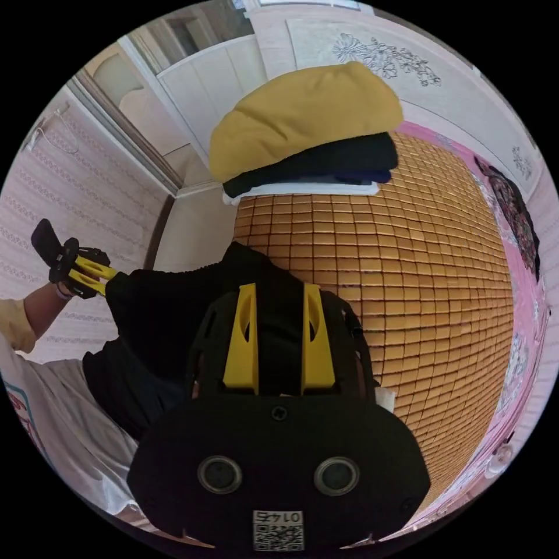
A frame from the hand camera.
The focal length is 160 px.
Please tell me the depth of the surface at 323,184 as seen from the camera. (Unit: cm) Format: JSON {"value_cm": 22.7}
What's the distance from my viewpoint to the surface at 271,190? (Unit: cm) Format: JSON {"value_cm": 24.2}
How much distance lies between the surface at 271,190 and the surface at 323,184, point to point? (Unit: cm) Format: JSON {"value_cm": 8.5}
